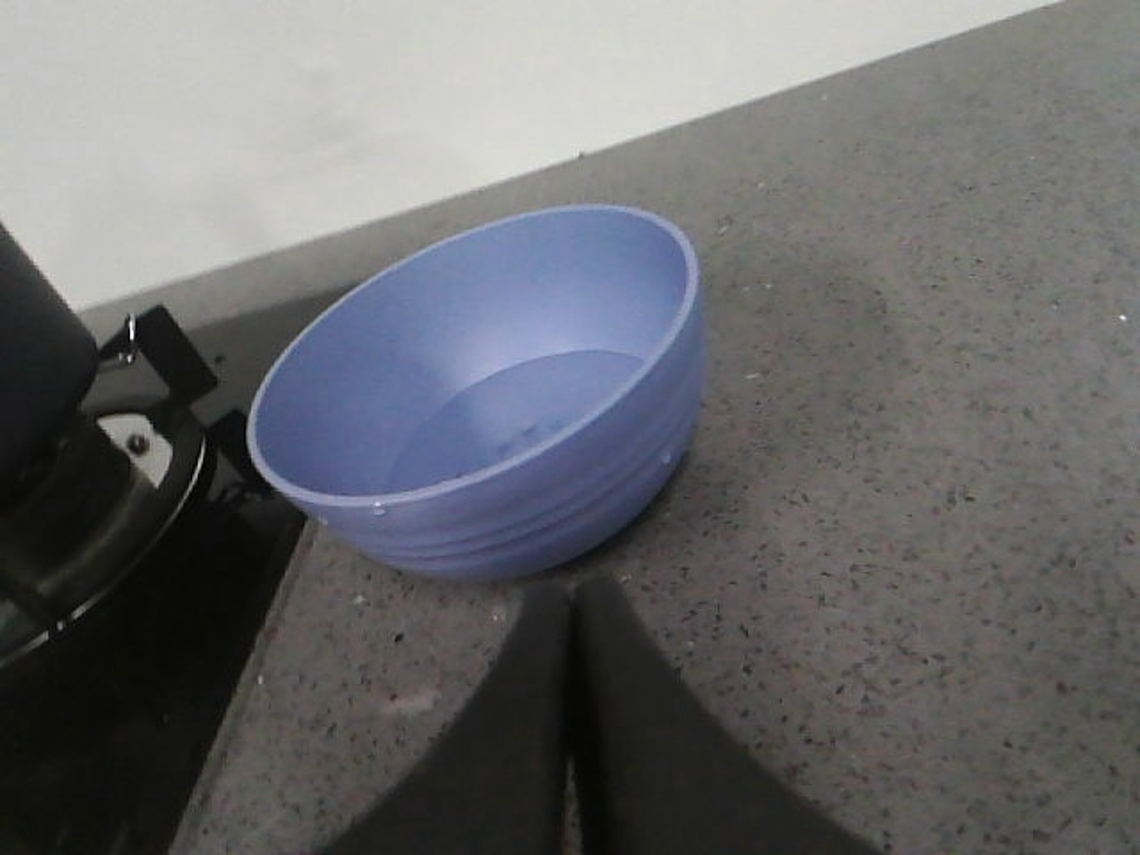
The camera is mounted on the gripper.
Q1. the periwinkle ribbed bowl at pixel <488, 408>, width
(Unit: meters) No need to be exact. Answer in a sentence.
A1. The real width of the periwinkle ribbed bowl at pixel <488, 408> is roughly 0.12 m.

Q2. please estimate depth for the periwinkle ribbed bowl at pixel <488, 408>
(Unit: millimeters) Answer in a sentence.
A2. The range from the camera to the periwinkle ribbed bowl at pixel <488, 408> is 338 mm.

